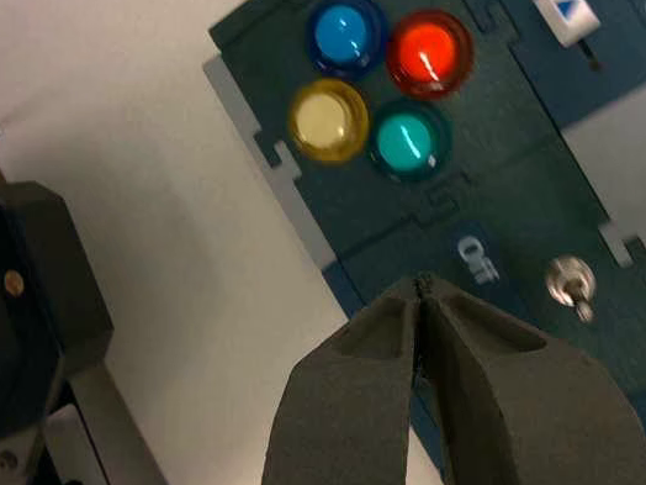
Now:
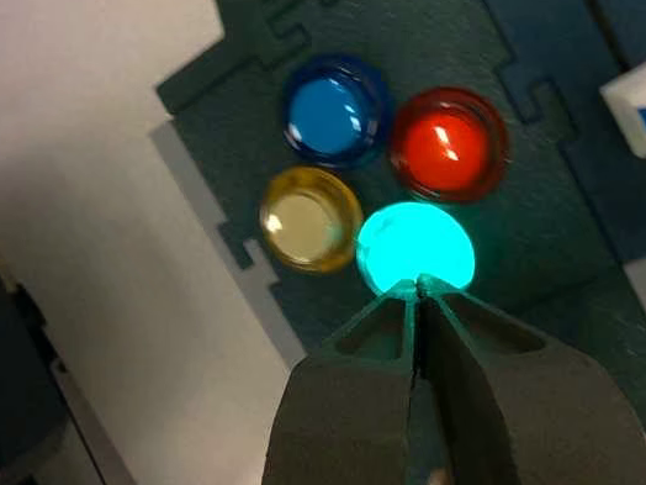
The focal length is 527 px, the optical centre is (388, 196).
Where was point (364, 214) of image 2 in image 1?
[370, 113]
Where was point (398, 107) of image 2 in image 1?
[392, 27]
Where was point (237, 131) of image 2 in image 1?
[272, 57]
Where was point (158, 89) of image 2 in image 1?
[211, 30]
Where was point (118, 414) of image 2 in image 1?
[137, 378]
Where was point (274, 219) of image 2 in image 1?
[301, 115]
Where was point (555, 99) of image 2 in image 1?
[503, 12]
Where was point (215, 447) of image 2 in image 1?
[228, 401]
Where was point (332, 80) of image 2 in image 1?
[345, 7]
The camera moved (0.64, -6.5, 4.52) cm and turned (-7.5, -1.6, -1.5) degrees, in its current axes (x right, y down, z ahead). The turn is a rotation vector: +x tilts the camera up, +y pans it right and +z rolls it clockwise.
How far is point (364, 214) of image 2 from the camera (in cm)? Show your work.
In image 1: (370, 113)
Lens distortion: small
With the camera's turn undone = (370, 113) rotated by (7.5, 1.6, 1.5) degrees = (388, 40)
Parallax in y = 40 - 214 = -174 px
Pixels from centre = 40 - 196 = -156 px
Depth = (focal length * move down - pixels from centre * move ahead) / parallax = (527 * (-6.5) - (-156) * 4.52) / (-174) = (-3425.5 - (-705.12)) / (-174) = -2720.38 / (-174) = 15.6 cm
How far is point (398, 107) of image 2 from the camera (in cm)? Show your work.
In image 1: (392, 27)
Lens distortion: small
With the camera's turn undone = (392, 27) rotated by (7.5, 1.6, 1.5) degrees = (413, -53)
Parallax in y = -53 - 107 = -160 px
Pixels from centre = -53 - 196 = -249 px
Depth = (focal length * move down - pixels from centre * move ahead) / parallax = (527 * (-6.5) - (-249) * 4.52) / (-160) = (-3425.5 - (-1125.48)) / (-160) = -2300.02 / (-160) = 14.4 cm
